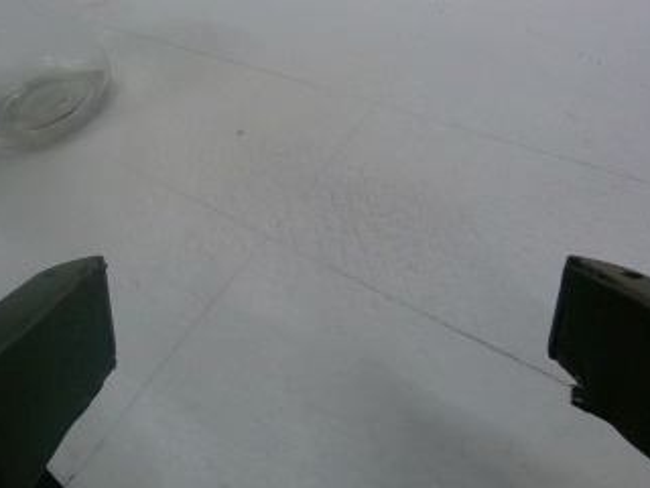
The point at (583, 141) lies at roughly 7.8 in from the camera.
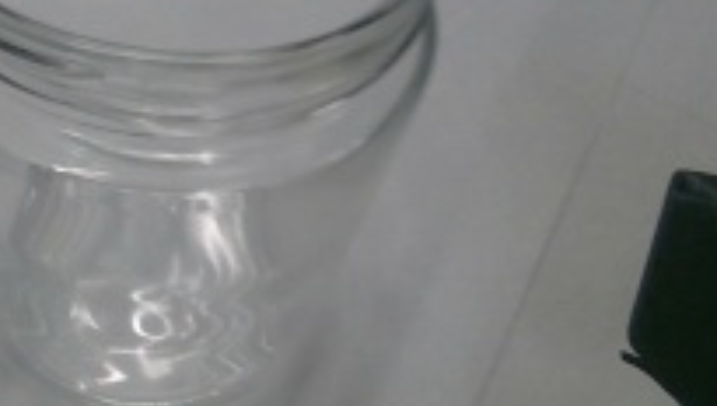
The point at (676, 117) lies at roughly 10.9 in from the camera.
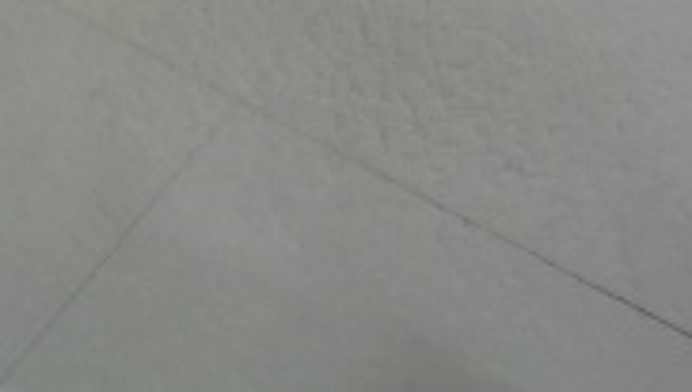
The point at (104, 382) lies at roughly 5.9 in from the camera.
